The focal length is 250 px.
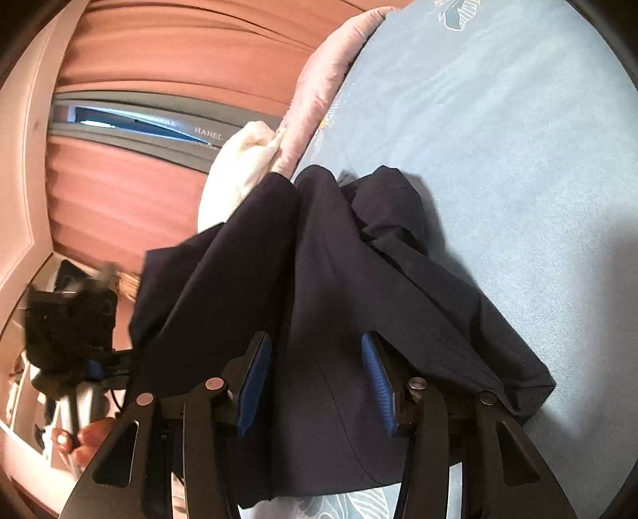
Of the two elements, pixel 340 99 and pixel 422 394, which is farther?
pixel 340 99

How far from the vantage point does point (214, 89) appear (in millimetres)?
1044

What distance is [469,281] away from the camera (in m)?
0.12

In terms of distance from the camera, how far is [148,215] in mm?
1417

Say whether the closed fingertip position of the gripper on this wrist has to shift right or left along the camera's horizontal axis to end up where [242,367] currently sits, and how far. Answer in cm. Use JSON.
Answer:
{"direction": "left", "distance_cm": 3.1}

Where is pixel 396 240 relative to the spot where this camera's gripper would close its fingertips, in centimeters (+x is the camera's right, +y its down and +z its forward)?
(4.5, -5.5, 1.0)

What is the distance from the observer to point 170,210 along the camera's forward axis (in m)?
1.45

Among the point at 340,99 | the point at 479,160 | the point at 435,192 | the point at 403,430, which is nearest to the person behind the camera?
the point at 403,430

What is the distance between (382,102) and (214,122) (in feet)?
4.29

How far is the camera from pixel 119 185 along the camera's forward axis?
3.988ft

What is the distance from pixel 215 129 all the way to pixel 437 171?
1.47 m

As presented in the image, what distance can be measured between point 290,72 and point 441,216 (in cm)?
145.1

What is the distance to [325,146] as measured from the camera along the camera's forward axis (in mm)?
471

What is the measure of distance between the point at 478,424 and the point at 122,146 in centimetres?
186.2

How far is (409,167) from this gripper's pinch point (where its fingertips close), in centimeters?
16.0

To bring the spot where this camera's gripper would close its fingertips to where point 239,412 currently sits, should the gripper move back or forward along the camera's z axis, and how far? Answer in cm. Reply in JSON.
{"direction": "back", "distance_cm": 6.1}

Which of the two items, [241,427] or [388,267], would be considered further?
[388,267]

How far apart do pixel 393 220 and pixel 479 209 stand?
55 millimetres

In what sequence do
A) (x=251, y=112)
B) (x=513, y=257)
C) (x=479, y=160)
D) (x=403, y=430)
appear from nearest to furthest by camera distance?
1. (x=403, y=430)
2. (x=513, y=257)
3. (x=479, y=160)
4. (x=251, y=112)

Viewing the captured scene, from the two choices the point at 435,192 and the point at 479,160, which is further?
the point at 435,192

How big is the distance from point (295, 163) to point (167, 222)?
123.4cm

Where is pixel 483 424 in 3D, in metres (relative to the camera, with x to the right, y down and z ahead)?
(0.050, 0.047, 0.052)

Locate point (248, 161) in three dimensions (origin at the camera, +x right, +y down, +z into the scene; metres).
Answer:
(-0.228, -0.357, 0.734)

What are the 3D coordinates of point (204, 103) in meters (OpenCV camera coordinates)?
(-0.654, -0.965, 1.080)

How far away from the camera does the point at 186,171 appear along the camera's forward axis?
1323mm

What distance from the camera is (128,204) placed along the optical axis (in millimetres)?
1316

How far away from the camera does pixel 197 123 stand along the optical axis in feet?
3.77
